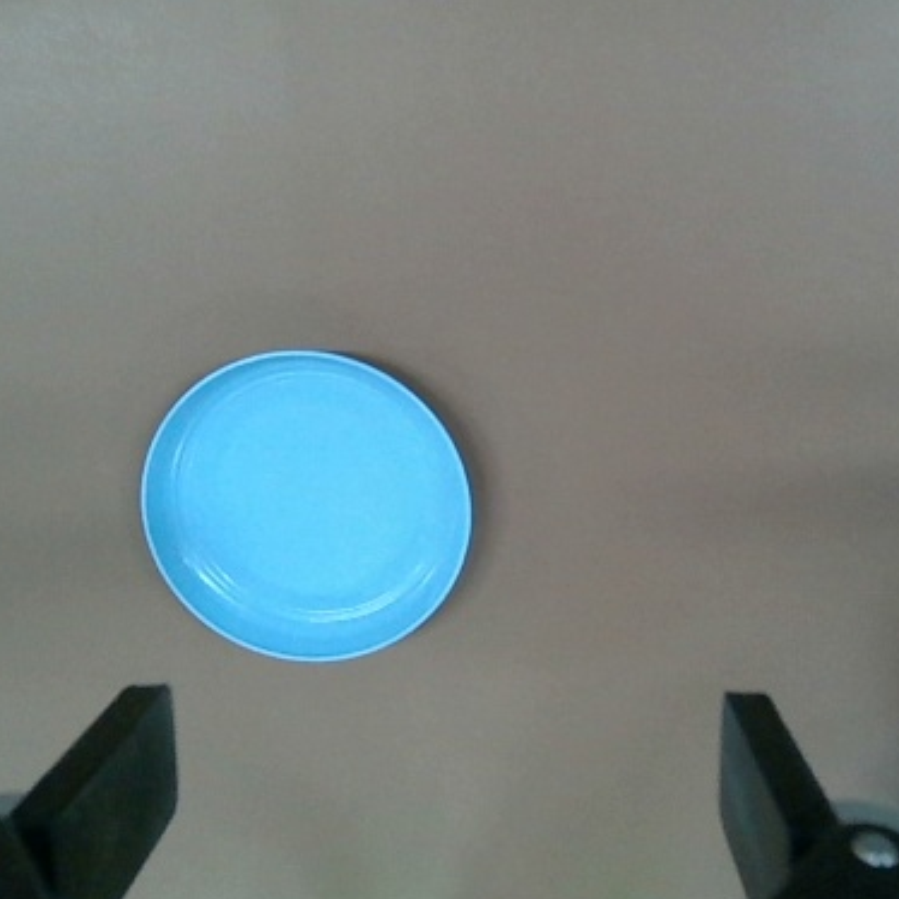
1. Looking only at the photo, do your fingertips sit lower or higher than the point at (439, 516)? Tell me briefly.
The fingertips are lower in the photo.
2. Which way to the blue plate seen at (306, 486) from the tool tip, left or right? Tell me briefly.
Left.
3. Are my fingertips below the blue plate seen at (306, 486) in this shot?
Yes.
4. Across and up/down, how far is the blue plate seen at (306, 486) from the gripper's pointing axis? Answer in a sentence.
The gripper should go 116 millimeters to the left and 56 millimeters down.
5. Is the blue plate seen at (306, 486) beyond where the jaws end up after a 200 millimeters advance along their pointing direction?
yes
